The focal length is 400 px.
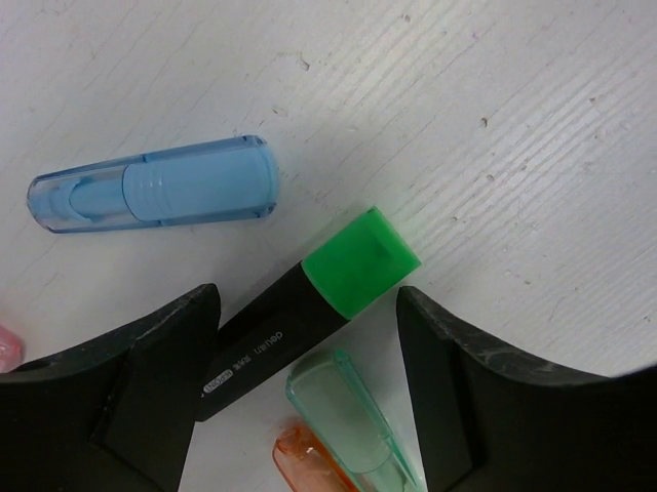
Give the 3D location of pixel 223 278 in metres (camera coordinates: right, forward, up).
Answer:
(-0.036, 0.150, -0.011)

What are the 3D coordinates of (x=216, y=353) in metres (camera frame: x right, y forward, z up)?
(-0.037, 0.142, -0.037)

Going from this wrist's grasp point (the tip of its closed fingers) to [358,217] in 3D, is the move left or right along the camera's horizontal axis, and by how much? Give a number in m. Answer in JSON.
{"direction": "right", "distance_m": 0.018}

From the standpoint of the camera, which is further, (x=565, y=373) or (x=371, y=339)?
(x=371, y=339)

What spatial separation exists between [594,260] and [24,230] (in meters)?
0.210

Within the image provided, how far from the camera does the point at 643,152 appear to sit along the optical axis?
137 millimetres

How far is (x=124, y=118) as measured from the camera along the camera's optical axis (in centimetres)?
13.7

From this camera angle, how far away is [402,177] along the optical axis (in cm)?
14.0

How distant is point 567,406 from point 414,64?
116 millimetres

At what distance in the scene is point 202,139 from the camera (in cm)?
13.8

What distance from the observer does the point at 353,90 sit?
0.438ft

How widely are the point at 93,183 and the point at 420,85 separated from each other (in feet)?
0.367

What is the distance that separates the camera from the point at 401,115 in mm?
135

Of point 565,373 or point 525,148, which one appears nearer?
point 565,373

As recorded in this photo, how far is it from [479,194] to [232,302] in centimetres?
9.8

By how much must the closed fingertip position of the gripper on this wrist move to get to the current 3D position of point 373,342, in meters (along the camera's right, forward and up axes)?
(0.026, 0.006, -0.019)

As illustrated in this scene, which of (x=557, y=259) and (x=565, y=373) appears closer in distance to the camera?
(x=565, y=373)

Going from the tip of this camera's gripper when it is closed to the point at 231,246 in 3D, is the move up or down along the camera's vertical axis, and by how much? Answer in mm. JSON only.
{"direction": "up", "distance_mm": 18}

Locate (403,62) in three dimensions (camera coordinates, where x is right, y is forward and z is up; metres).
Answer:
(0.027, 0.131, 0.062)

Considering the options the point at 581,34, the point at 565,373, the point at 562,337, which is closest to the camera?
the point at 565,373

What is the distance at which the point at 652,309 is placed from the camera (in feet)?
0.494

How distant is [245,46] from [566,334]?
0.156 meters

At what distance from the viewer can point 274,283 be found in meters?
0.143

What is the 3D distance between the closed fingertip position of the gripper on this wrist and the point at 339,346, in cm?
2.5

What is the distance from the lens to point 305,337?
0.458 ft

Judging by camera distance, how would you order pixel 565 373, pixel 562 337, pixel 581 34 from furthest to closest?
pixel 562 337
pixel 581 34
pixel 565 373

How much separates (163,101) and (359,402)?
0.127 m
